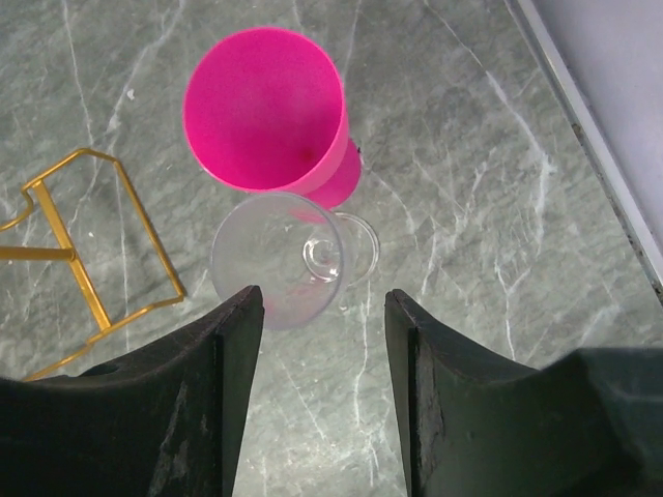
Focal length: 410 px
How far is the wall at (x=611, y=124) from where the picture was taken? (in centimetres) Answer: about 35.0 centimetres
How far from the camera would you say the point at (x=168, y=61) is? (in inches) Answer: about 15.1 inches
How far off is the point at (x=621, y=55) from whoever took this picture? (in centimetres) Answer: about 30.7 centimetres
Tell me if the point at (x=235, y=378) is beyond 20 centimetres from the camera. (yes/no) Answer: no
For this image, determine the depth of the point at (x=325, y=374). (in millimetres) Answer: about 366 millimetres
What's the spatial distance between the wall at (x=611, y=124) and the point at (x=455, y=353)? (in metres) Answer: about 0.362 metres
